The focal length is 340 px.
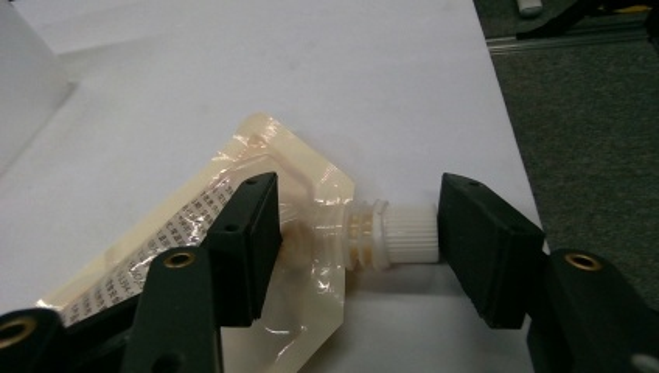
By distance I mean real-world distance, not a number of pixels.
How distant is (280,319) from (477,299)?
51 mm

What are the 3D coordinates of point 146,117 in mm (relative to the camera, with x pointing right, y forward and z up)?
(-111, 204, 42)

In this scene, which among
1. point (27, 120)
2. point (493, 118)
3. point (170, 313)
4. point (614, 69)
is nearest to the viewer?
point (170, 313)

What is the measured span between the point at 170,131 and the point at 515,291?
18.3 centimetres

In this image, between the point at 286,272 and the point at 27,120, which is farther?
the point at 27,120

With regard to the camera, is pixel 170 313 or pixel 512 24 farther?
pixel 512 24

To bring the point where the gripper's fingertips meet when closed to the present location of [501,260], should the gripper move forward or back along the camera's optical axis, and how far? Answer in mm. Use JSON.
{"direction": "back", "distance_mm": 43}

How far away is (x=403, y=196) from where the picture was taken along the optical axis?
5.00 inches

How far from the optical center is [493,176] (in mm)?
122

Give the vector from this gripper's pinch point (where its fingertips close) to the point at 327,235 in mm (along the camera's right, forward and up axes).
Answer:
(-9, -15, -8)

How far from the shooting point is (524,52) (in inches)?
42.54

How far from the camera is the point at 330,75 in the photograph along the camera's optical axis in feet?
0.591

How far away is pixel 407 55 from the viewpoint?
0.569 feet

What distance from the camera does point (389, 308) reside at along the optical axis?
0.349 feet

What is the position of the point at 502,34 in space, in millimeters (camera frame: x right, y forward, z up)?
(598, 1153, 520)

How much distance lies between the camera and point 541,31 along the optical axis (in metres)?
1.090

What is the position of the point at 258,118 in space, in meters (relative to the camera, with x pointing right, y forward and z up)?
(-0.033, 0.157, 0.031)

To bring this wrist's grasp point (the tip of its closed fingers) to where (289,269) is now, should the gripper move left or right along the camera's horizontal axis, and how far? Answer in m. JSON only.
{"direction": "left", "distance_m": 0.020}

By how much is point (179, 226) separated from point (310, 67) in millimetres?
113

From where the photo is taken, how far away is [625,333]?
5.0 centimetres

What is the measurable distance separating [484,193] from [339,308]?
0.055m

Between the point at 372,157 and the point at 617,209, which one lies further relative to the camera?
the point at 617,209

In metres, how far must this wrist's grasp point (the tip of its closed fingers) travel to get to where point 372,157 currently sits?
0.035

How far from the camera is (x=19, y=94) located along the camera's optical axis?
0.711 feet

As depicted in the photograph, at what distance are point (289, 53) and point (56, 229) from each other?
15.6 centimetres

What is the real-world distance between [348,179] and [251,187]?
3.8 centimetres

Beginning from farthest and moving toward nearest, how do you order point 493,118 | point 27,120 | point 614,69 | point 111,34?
point 614,69 > point 111,34 > point 27,120 > point 493,118
